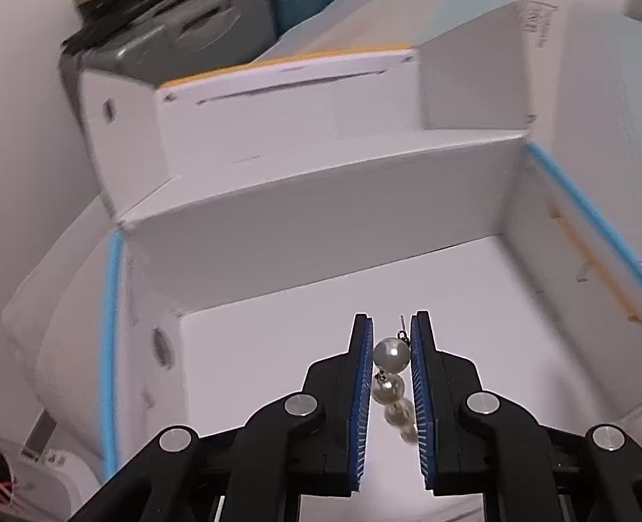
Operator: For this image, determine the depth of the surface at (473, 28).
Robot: The surface at (473, 28) appears at a camera distance of 33.5 centimeters.
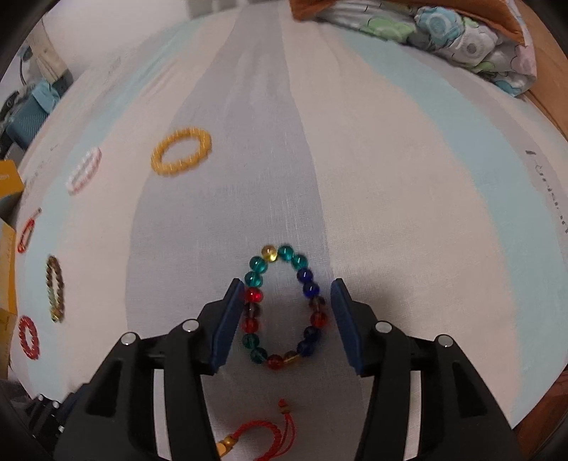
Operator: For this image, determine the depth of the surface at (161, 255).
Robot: The surface at (161, 255) appears at a camera distance of 13.7 centimeters.
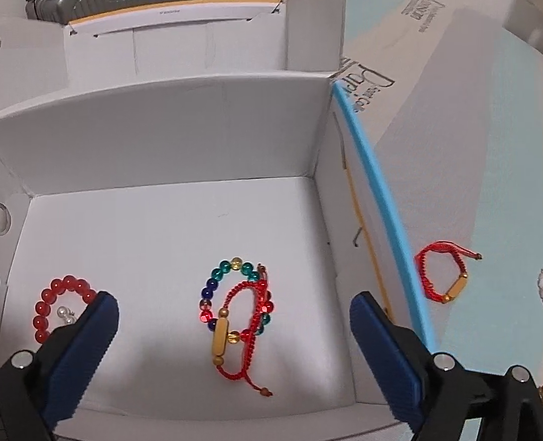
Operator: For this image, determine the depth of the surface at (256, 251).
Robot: The surface at (256, 251) appears at a camera distance of 26.9 centimeters.
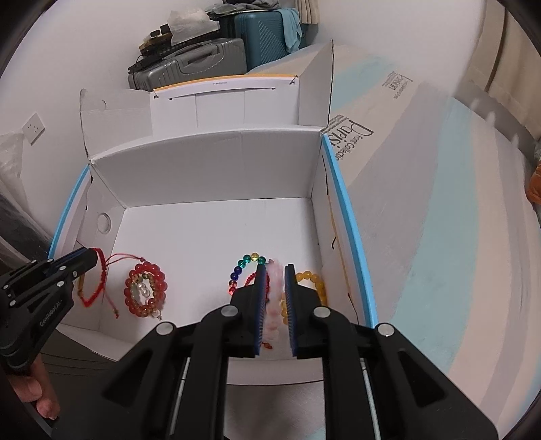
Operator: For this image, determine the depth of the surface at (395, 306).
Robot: The surface at (395, 306) appears at a camera distance of 22.0 centimeters.
